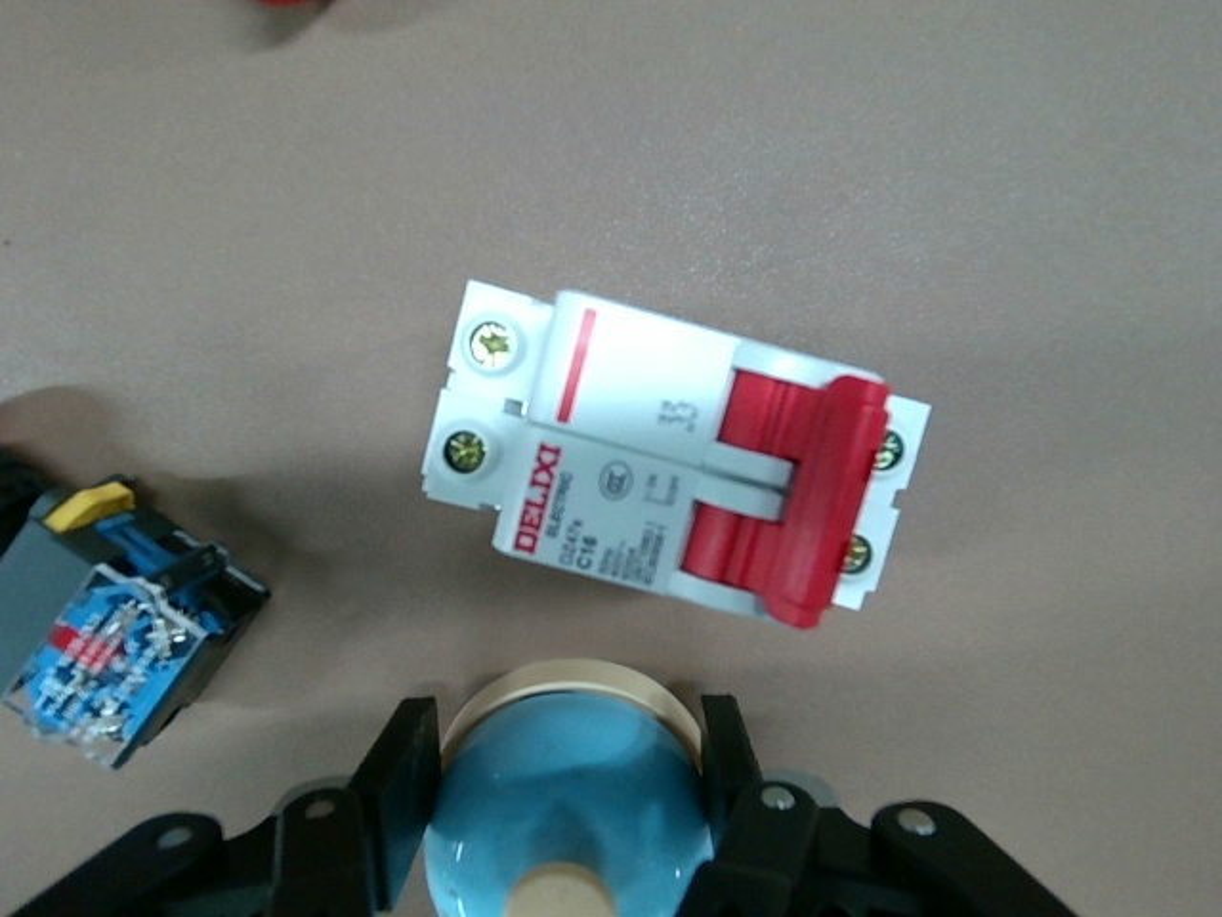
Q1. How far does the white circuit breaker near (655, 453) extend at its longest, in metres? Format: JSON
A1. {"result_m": 0.076}

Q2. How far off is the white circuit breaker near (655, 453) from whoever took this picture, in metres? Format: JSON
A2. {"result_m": 0.096}

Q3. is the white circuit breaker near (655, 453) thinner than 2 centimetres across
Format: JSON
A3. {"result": false}

